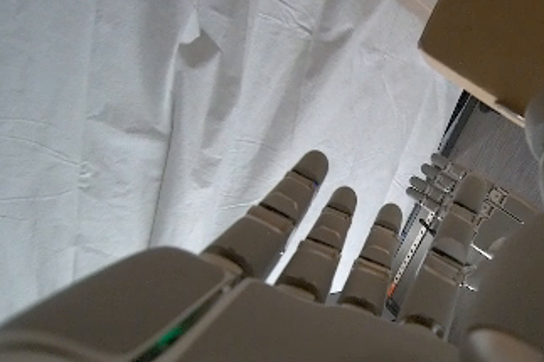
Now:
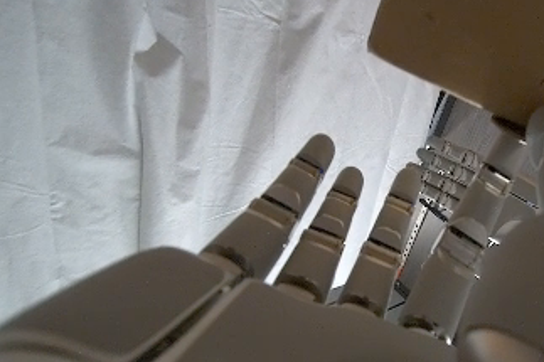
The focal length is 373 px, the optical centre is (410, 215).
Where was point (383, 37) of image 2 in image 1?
[432, 36]
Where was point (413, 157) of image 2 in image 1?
[418, 173]
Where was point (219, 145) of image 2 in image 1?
[241, 139]
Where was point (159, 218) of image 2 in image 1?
[178, 199]
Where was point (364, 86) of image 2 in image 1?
[382, 101]
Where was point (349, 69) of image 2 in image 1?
[370, 84]
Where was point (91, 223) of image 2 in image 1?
[114, 196]
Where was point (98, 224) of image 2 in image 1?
[120, 198]
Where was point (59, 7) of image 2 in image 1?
out of view
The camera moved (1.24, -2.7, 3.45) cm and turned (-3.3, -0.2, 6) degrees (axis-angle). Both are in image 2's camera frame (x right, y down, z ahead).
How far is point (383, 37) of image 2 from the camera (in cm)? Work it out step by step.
In image 1: (432, 36)
Lens distortion: small, but non-square pixels can throw off triangulation
Estimated depth ≈ 13.6 cm
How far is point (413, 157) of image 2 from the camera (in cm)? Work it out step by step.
In image 1: (418, 173)
Lens distortion: small
Corrected for the turn = (418, 173) rotated by (3.3, 0.2, -6) degrees = (414, 150)
Parallax in y = 150 - 157 = -7 px, too small to triangulate
Estimated depth ≈ 126.4 cm
